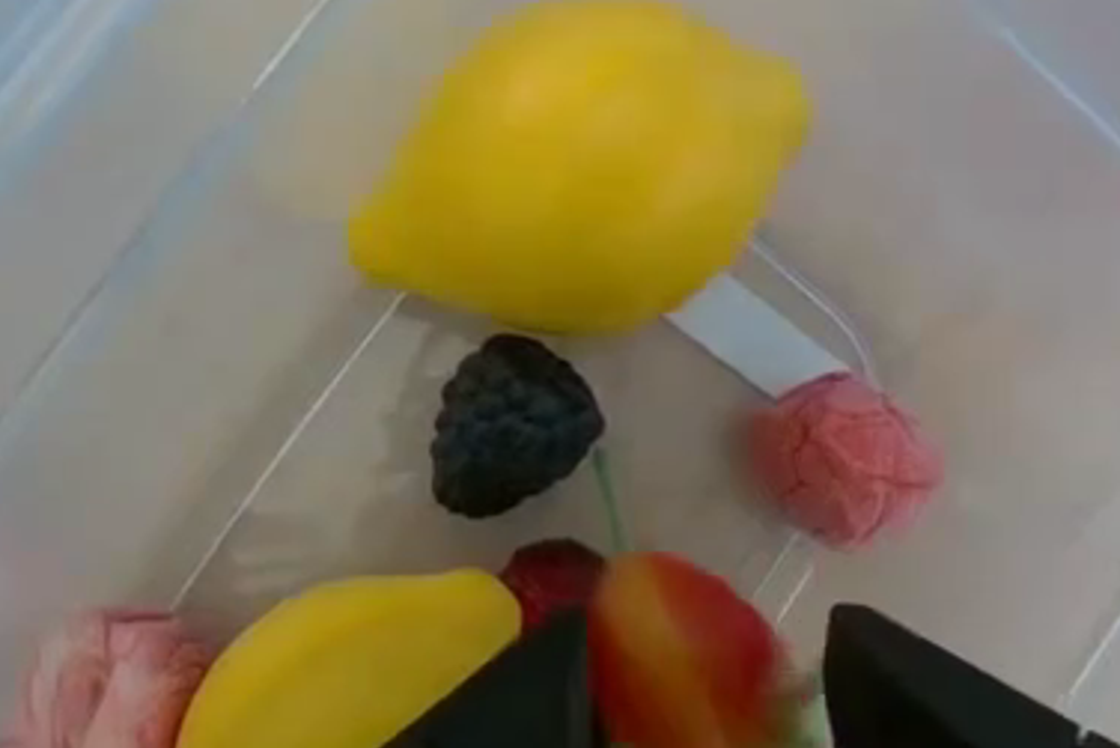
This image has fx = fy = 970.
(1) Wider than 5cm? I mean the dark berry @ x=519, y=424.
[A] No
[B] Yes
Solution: A
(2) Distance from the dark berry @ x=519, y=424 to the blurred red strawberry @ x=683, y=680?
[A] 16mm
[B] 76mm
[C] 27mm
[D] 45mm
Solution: D
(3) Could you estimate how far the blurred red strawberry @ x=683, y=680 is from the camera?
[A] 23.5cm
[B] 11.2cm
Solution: B
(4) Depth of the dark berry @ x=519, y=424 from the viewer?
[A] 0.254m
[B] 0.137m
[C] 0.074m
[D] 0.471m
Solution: B
